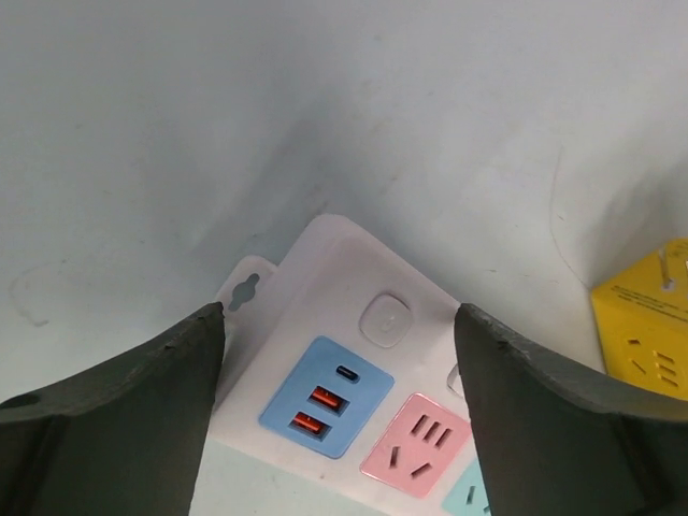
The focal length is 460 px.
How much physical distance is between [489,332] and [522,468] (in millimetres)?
33

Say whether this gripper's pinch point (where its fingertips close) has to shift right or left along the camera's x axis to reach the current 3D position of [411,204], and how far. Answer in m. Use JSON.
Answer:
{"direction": "right", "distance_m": 0.026}

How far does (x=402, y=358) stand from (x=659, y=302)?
0.389 ft

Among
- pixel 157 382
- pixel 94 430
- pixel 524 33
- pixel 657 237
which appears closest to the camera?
pixel 94 430

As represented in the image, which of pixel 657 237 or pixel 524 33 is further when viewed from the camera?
pixel 657 237

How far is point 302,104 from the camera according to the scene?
0.151m

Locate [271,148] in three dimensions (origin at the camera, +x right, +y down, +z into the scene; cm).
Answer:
(-2.4, -3.6, 15.1)

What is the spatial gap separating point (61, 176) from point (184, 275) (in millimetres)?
45

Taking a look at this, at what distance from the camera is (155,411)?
94 mm

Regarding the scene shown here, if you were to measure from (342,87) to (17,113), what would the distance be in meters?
0.095

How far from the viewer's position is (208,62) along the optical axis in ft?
0.455

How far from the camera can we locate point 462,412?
16.4 cm

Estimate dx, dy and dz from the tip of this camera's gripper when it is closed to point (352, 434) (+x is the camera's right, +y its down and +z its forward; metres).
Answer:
(0.003, 0.038, 0.001)

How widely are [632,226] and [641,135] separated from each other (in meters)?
0.040

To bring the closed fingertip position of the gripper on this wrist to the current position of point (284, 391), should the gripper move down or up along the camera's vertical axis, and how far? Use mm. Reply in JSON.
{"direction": "down", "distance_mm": 21}

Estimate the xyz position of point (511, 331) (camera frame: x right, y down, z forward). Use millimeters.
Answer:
(42, 19, 116)

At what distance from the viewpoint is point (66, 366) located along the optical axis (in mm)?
146

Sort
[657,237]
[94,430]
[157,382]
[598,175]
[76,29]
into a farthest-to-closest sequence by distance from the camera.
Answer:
[657,237] > [598,175] > [76,29] > [157,382] > [94,430]

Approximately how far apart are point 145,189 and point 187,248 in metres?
0.022

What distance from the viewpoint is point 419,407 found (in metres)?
0.157

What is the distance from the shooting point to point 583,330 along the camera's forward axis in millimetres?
217

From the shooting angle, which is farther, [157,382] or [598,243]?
[598,243]

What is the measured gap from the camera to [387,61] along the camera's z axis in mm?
156

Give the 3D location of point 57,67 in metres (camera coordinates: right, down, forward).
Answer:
(-0.079, -0.053, 0.127)

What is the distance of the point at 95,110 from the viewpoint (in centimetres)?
13.2

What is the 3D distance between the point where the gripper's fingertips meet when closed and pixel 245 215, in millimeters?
46

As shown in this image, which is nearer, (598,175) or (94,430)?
(94,430)
